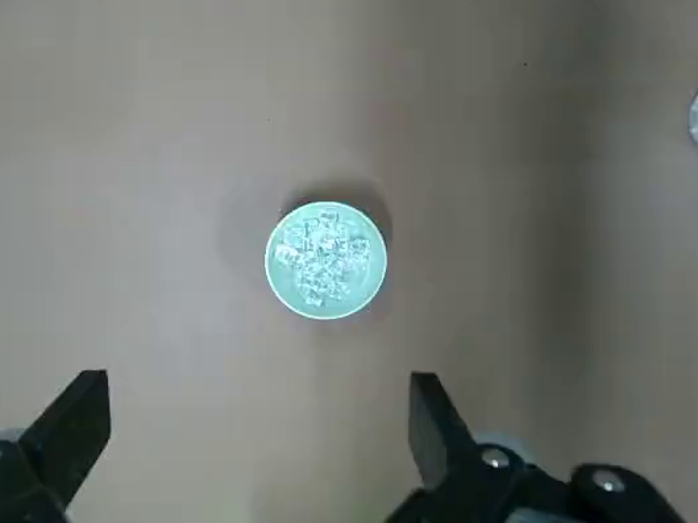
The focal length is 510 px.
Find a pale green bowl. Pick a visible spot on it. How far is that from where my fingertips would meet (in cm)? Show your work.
Where the fingertips would meet: pixel (262, 380), depth ≈ 15.6 cm
Pale green bowl: pixel (279, 275), depth ≈ 59.6 cm
Ahead = object depth − fingertip depth = 59.6 − 15.6 = 44.0 cm
Right of the fingertips ≈ -0.3 cm
Down from the fingertips ≈ 2.1 cm
Straight-line distance = √(ahead² + right² + down²) = √(44.0² + (-0.3)² + 2.1²) = 44.1 cm
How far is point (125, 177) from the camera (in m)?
0.610
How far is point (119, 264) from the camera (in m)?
0.627
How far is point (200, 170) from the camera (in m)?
0.608
